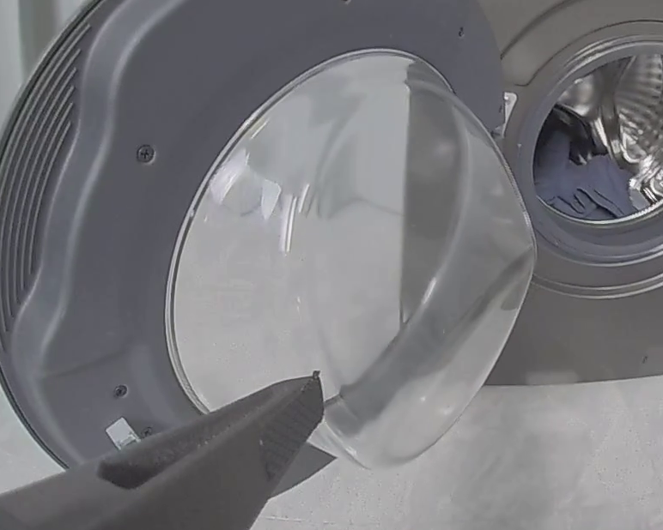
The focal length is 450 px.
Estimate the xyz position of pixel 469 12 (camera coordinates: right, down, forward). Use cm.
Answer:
(9.3, -19.1, 29.2)

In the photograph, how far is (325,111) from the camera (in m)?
0.24

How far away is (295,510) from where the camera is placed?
647 mm

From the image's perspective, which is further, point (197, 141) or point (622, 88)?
point (622, 88)

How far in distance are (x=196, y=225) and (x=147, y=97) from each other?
2.48 inches

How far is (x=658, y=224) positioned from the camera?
1.738ft

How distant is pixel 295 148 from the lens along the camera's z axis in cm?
23.5

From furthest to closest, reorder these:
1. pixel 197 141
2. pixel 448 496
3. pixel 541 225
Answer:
pixel 448 496 → pixel 541 225 → pixel 197 141

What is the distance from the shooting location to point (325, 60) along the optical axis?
0.761ft

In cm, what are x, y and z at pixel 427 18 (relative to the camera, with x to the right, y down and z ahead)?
(5.4, -16.3, 26.6)

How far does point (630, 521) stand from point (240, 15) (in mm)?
757

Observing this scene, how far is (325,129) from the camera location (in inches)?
9.52

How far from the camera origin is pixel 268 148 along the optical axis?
0.23m

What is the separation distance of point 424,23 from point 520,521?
65.1 cm

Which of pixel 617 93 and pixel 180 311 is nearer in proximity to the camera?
pixel 180 311

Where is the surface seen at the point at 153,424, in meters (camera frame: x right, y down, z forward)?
(-0.101, 0.087, 0.258)

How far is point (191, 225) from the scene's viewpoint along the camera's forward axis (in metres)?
0.22

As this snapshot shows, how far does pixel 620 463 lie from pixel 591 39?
65.0 centimetres

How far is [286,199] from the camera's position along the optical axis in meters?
0.24

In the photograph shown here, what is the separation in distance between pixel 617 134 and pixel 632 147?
58 millimetres

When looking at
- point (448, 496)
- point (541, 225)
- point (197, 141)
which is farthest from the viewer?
point (448, 496)

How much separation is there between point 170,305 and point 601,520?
650 millimetres
